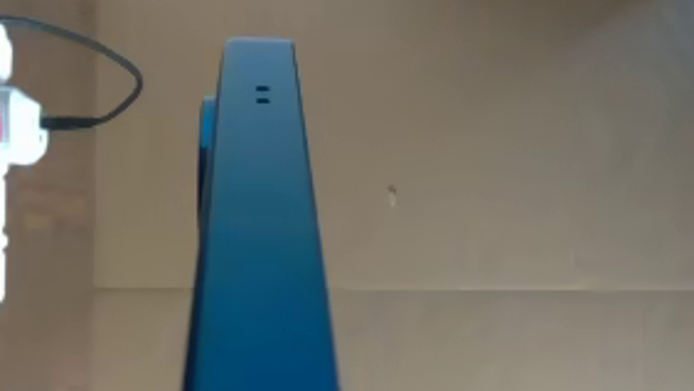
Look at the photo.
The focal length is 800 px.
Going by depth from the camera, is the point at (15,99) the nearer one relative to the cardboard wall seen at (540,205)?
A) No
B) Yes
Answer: B
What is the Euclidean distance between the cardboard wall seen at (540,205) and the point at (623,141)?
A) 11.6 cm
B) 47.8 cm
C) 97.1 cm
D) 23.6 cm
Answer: A
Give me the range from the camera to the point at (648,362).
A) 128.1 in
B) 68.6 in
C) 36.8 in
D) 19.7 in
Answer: C
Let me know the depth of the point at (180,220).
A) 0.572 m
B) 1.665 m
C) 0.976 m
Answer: C
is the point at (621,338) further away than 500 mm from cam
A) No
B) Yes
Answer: B
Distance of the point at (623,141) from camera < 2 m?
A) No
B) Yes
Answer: B
